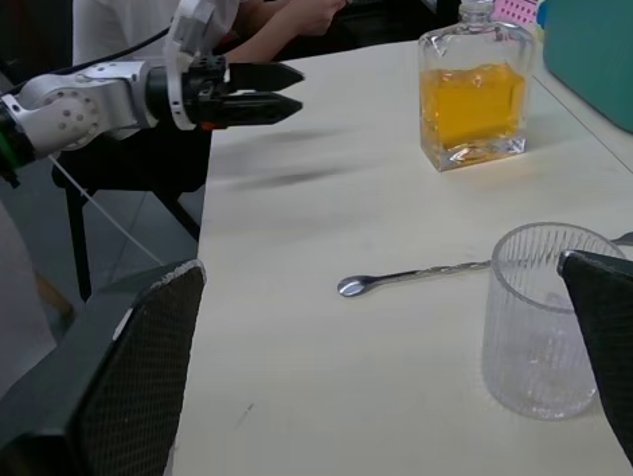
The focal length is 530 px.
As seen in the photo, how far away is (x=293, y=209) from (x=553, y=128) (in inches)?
11.23

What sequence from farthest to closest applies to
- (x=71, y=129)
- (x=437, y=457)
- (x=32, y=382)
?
(x=71, y=129), (x=437, y=457), (x=32, y=382)

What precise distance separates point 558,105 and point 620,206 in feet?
0.59

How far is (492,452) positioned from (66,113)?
16.61 inches

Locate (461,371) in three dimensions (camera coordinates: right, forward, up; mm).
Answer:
(93, 337, -86)

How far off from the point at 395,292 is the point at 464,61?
0.688ft

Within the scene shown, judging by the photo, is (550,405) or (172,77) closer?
(550,405)

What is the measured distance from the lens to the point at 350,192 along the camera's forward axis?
495 mm

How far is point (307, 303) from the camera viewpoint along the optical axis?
1.301ft

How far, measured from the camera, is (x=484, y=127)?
19.02 inches

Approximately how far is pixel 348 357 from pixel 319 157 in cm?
25.0

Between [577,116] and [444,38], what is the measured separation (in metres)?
0.20

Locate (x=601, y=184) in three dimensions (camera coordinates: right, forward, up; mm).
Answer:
(253, 461, 47)

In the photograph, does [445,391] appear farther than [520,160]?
No

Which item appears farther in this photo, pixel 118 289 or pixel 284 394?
pixel 284 394

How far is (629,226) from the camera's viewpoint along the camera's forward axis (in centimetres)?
41.6

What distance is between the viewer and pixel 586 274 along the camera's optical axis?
0.308ft

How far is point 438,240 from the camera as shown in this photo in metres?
0.43

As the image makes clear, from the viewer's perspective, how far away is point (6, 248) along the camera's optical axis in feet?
3.03

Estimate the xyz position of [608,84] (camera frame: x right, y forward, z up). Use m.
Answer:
(0.289, 0.513, 0.153)

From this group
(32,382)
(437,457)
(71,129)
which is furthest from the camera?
(71,129)

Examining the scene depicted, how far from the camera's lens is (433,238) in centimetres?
43.4

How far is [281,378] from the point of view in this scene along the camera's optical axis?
348 millimetres
